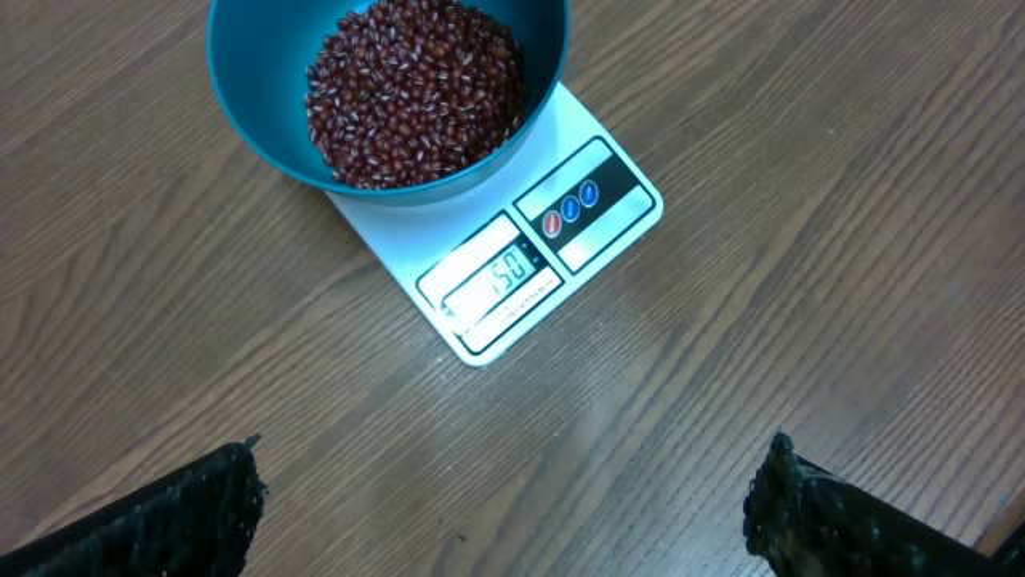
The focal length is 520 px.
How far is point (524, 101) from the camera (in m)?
0.29
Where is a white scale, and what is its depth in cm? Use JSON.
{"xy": [492, 254], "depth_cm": 30.0}
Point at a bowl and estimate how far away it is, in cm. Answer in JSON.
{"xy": [265, 32], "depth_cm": 26.6}
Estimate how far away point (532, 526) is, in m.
0.29
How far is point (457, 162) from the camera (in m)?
0.28
